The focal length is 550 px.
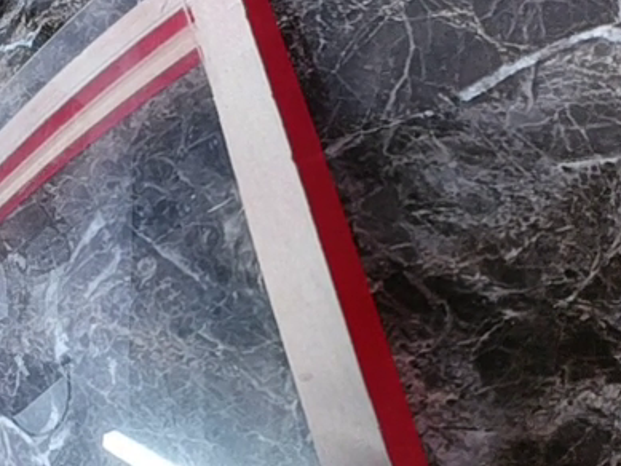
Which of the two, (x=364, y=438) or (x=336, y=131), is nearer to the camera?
(x=364, y=438)

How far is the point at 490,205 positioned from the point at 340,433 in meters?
0.060

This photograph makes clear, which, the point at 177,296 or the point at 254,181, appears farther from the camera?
the point at 177,296

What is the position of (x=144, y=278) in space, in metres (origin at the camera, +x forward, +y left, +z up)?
(0.167, 0.052, -0.014)

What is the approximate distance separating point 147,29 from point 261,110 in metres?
0.057

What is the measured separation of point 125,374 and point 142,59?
0.101 meters

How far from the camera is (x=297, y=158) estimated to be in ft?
0.406

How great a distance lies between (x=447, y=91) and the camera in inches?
5.04

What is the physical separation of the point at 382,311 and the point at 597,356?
51 millimetres

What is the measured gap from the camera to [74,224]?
0.618ft

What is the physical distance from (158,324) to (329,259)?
0.235 ft

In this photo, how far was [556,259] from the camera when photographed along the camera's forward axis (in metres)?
0.111

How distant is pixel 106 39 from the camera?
16.1 cm

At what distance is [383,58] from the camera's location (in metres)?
0.138

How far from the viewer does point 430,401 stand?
12.0 cm

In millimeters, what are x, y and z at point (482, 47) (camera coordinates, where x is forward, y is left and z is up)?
(125, -42, 46)

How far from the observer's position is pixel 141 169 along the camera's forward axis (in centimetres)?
17.4

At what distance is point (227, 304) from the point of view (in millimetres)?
150

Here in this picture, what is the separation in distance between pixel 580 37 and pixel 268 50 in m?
0.078

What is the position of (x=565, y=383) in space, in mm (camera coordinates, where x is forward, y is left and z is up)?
(106, -55, -32)

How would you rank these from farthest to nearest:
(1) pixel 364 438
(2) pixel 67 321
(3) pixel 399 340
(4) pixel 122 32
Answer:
(2) pixel 67 321 > (4) pixel 122 32 > (3) pixel 399 340 > (1) pixel 364 438

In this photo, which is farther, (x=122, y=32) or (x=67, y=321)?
(x=67, y=321)

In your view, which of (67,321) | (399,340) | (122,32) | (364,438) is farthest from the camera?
(67,321)
